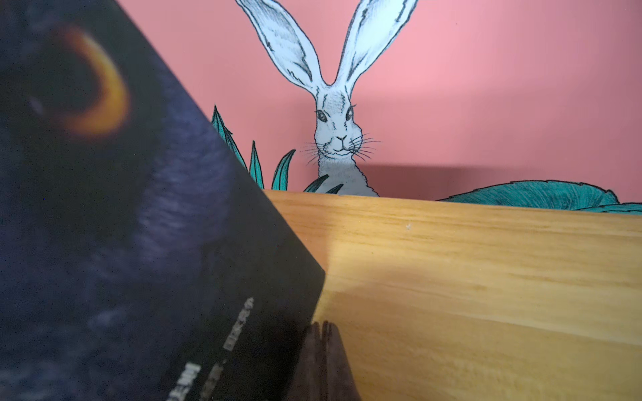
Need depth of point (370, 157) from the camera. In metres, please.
0.315m

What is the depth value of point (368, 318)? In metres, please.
0.102m

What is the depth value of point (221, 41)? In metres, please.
0.242m

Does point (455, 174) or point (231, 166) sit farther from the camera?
Point (455, 174)

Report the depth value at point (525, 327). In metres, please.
0.091m

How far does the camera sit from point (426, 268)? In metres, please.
0.110m

